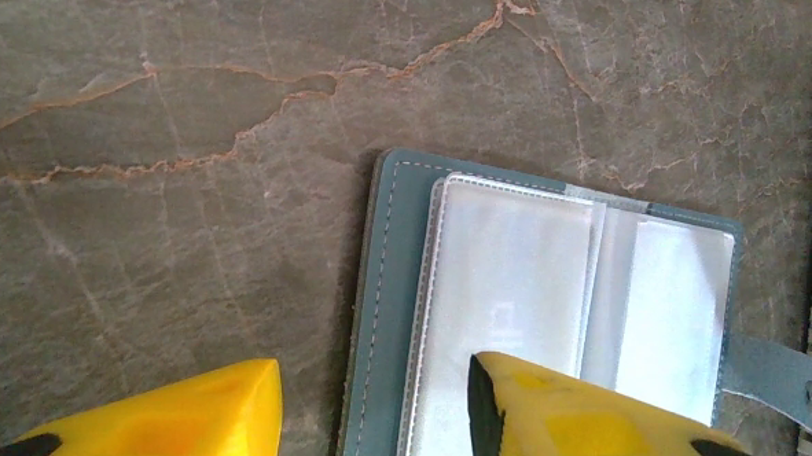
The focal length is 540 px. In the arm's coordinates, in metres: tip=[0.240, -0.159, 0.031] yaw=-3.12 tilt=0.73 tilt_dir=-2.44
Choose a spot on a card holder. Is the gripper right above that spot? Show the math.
Card holder: pixel (393, 305)
Going straight down, the gripper lands at: (312, 349)
Error right in the image ≈ 0.016 m
Error up in the image ≈ 0.008 m
Image right, in the arm's axes = (cos(yaw), sin(yaw)) = (cos(-3.12), sin(-3.12)) = (-1.000, -0.022)
Image up, in the arm's axes = (-sin(yaw), cos(yaw)) = (0.022, -1.000)
Move = error right × image right + error up × image up = 0.016 × (-1.000, -0.022) + 0.008 × (0.022, -1.000) = (-0.016, -0.008) m
Target = tip + move = (0.240, -0.159) + (-0.016, -0.008) = (0.224, -0.167) m
Distance to move = √((-0.016)² + (-0.008)²) = 0.018 m
Lined up (within 0.02 m)? 0.018 < 0.02, so yes
